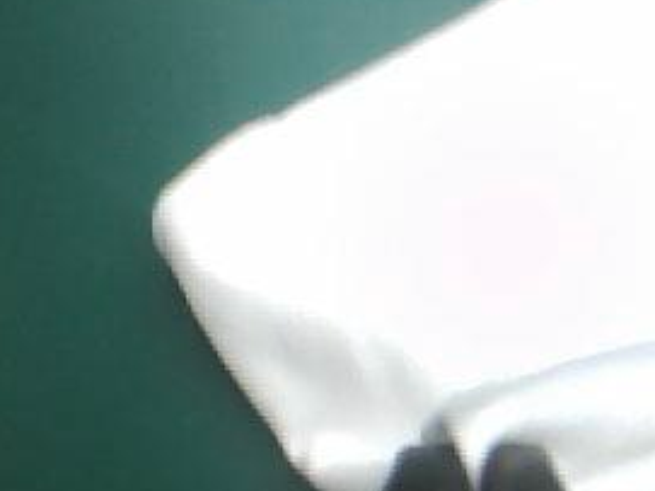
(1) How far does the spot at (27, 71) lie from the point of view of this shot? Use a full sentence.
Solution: In camera coordinates, the spot at (27, 71) has a depth of 35.1 centimeters.
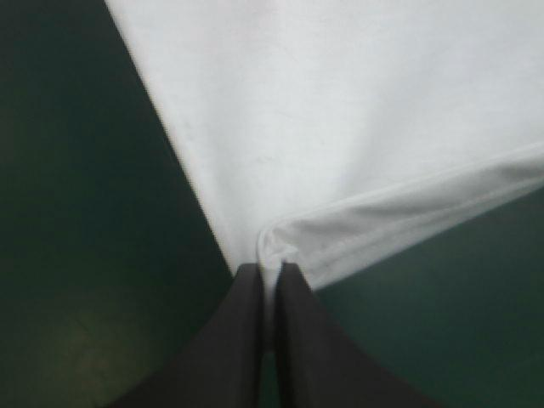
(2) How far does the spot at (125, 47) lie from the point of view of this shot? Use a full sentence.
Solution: In camera coordinates, the spot at (125, 47) has a depth of 24.4 centimeters.
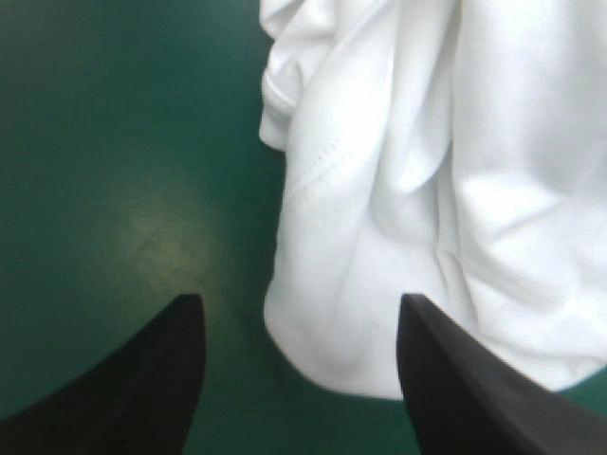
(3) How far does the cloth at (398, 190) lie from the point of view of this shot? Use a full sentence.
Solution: In camera coordinates, the cloth at (398, 190) has a depth of 14.4 centimeters.
